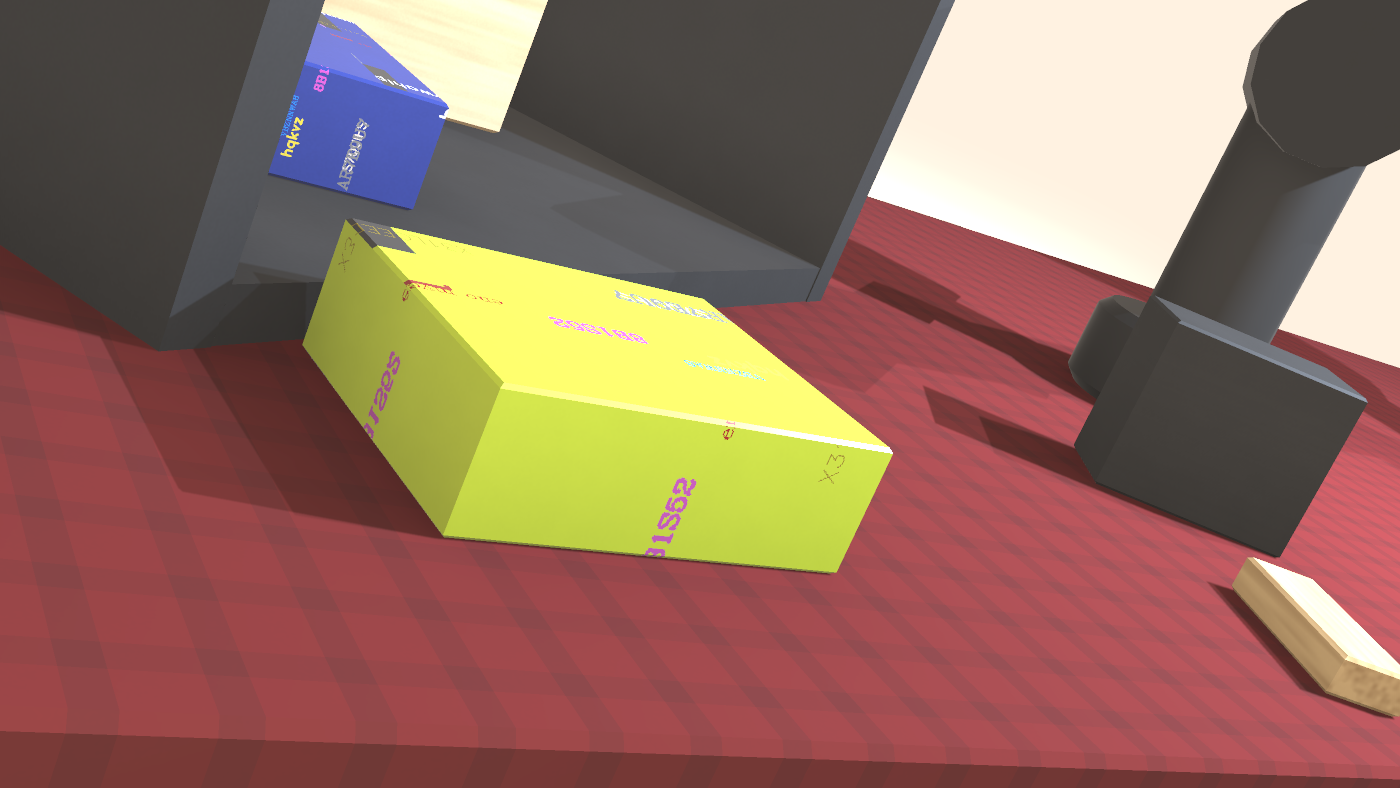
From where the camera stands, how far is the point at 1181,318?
0.45 metres

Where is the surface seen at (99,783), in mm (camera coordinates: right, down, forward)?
(-70, 45, 179)

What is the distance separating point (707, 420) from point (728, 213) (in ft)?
0.95

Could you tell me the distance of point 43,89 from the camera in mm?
285

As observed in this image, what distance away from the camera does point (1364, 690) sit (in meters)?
0.36

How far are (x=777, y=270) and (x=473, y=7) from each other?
0.13 metres

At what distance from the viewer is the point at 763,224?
1.792 feet

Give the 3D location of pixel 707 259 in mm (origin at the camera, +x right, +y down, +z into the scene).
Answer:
(2, -42, 476)

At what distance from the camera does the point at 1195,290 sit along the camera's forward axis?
0.58 metres

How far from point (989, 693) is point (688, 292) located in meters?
0.20

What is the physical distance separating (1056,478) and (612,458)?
22.3 cm

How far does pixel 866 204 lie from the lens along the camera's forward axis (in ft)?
2.76

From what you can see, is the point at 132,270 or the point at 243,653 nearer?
the point at 243,653

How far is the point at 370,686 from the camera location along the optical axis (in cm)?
20.4

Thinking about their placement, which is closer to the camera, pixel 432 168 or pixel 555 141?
pixel 432 168

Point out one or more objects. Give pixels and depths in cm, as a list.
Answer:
- block (1321, 636): 37.2 cm

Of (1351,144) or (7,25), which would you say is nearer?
(7,25)

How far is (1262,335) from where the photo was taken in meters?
0.58
